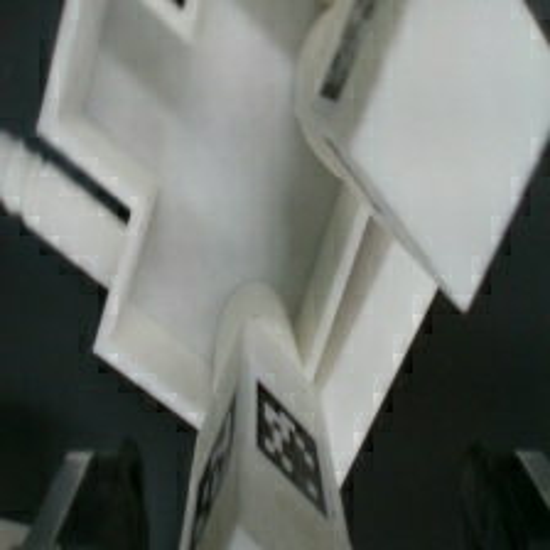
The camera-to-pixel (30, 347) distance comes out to 15.6cm.
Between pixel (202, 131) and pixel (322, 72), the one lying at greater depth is pixel (202, 131).
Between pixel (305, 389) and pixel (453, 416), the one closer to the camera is pixel (305, 389).
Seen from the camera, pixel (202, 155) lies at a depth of 15.1cm.
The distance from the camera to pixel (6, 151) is 13.0cm.
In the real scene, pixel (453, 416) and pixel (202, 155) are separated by 13.3cm, point to point.
